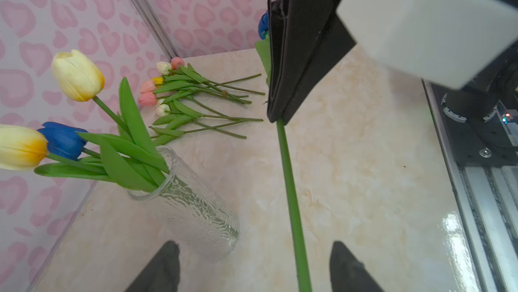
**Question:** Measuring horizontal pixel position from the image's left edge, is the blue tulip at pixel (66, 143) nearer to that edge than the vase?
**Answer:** yes

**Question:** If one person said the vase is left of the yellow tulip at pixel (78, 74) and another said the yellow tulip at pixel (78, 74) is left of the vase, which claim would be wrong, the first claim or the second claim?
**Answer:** the first claim

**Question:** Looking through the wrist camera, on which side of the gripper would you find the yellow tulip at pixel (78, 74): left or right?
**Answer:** left

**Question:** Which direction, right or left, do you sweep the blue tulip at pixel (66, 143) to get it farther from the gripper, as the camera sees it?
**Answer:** left

